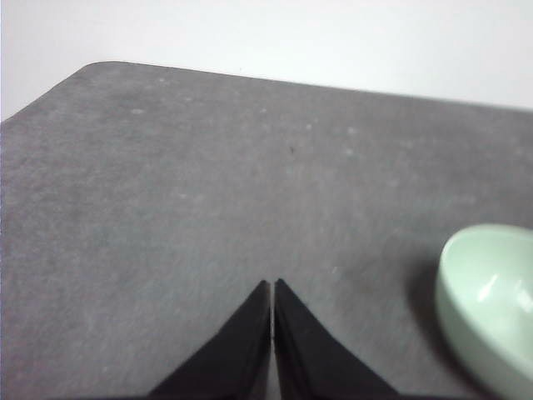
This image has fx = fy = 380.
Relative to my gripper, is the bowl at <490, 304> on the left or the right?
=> Right
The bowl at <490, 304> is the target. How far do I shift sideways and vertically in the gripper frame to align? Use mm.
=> Right by 166 millimetres, then down by 106 millimetres
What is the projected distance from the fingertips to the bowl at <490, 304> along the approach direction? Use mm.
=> 140 millimetres
